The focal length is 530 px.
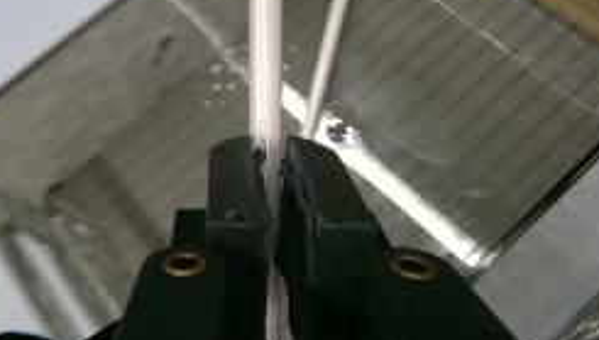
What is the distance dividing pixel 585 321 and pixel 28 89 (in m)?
0.23

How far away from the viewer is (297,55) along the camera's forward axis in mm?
262

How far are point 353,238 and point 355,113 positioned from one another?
0.590 ft

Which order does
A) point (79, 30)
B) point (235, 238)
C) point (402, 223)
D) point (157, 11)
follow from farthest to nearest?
point (402, 223), point (157, 11), point (79, 30), point (235, 238)

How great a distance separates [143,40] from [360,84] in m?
0.10

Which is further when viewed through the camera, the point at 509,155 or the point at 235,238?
the point at 509,155

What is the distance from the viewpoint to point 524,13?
0.867 feet

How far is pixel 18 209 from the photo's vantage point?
20.6cm

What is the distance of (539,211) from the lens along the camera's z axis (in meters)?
0.16

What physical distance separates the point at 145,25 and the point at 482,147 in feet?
0.51

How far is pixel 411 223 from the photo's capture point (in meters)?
0.24

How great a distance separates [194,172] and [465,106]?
126 millimetres

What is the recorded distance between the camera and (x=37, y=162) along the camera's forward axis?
0.23 meters

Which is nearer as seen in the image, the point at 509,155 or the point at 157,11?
the point at 157,11

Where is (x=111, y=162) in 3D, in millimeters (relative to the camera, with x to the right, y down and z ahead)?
(-92, -3, 249)

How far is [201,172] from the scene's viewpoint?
0.25 metres

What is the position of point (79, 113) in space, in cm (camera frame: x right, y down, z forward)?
(-9.7, -2.5, 22.2)

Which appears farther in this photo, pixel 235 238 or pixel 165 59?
pixel 165 59

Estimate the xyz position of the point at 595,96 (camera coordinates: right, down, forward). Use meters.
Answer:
(0.125, -0.032, 0.249)

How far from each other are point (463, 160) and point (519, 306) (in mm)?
62

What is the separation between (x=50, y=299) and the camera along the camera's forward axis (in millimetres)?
231

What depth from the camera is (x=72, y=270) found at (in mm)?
233

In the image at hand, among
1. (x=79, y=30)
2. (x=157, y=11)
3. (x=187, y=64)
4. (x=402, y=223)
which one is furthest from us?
(x=187, y=64)
